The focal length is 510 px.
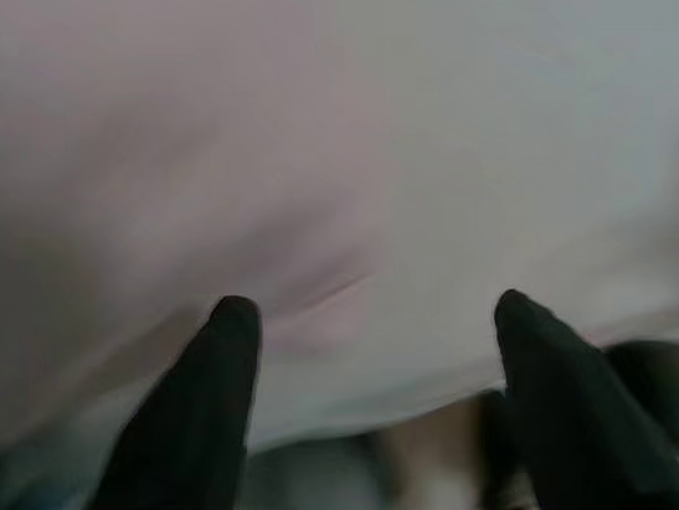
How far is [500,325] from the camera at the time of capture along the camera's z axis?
101mm

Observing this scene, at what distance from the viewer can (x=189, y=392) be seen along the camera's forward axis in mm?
72

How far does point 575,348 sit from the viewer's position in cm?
7.8

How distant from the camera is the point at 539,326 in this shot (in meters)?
0.09

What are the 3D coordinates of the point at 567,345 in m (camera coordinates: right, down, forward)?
(0.036, 0.014, 0.079)

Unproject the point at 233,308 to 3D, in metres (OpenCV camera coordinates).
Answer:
(-0.020, 0.010, 0.096)

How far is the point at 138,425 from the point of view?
0.228ft

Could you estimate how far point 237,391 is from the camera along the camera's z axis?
0.265ft

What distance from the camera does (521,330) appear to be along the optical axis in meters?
0.09

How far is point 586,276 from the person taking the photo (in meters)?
0.25

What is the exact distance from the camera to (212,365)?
0.08 metres
